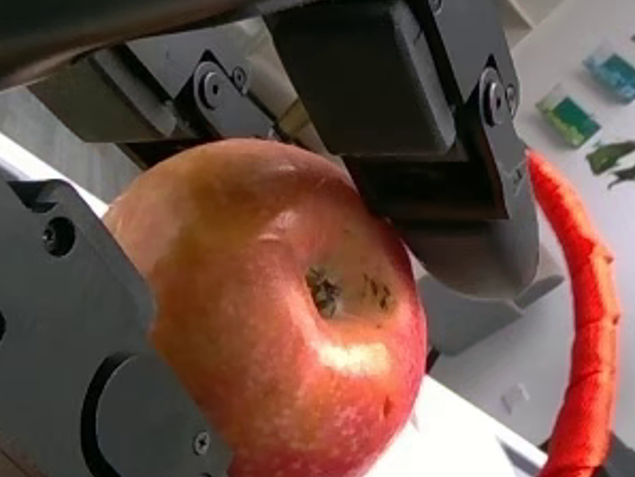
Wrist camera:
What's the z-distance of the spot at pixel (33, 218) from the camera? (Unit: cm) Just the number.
9.4
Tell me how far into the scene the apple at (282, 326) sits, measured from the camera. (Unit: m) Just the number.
0.141
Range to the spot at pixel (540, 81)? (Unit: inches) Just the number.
151.0
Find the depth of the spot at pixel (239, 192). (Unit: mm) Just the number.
150
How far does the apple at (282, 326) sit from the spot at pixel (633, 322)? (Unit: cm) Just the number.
304.9
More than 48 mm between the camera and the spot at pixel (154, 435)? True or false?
true
